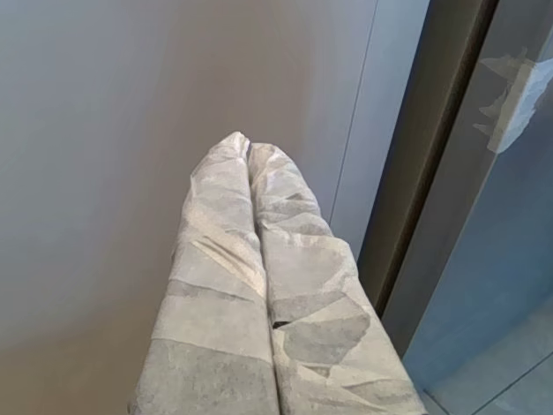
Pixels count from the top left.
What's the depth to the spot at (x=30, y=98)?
303 millimetres.

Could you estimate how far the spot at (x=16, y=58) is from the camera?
284 millimetres.

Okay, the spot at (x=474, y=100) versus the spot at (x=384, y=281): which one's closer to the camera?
The spot at (x=474, y=100).

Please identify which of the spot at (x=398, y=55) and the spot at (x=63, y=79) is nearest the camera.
The spot at (x=63, y=79).

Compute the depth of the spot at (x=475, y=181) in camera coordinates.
584 millimetres.

